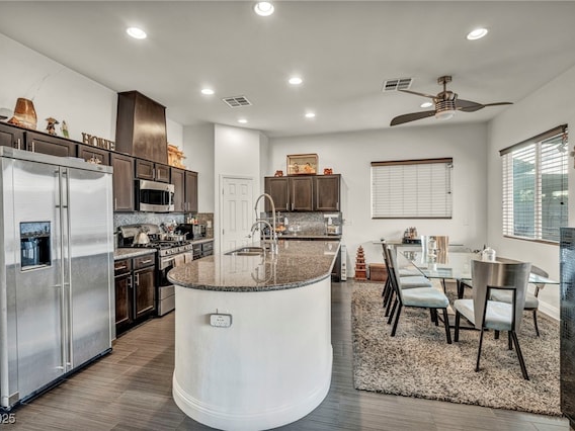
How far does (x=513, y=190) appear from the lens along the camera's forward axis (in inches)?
198

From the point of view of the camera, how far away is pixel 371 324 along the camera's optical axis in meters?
3.76

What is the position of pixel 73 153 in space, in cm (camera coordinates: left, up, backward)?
(222, 65, -321)

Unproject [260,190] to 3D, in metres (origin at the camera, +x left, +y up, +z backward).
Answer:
(0.55, 0.51, -6.40)

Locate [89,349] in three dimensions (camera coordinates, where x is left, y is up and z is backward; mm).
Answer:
(1738, -1177, -2718)

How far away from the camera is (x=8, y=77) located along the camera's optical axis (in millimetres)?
2929

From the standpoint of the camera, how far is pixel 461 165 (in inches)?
234

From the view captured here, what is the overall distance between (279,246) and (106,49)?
2.84 metres

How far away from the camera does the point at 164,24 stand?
8.85ft

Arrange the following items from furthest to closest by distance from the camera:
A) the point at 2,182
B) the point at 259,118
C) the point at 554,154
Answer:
1. the point at 259,118
2. the point at 554,154
3. the point at 2,182

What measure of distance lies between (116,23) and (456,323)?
4.26 m

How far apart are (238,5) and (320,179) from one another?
405cm

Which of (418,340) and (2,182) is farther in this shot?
(418,340)

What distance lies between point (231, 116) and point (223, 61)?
1983 millimetres

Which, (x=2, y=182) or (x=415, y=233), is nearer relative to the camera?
(x=2, y=182)

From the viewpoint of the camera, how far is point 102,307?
9.39 ft

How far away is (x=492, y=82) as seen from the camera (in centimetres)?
396

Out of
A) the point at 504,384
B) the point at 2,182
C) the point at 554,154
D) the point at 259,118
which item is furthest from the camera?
the point at 259,118

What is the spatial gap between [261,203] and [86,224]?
401 cm

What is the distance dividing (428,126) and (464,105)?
2619mm

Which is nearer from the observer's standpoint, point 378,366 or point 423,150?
point 378,366

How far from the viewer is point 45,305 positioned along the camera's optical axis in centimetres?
233

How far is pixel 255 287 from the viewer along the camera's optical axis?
1855 mm
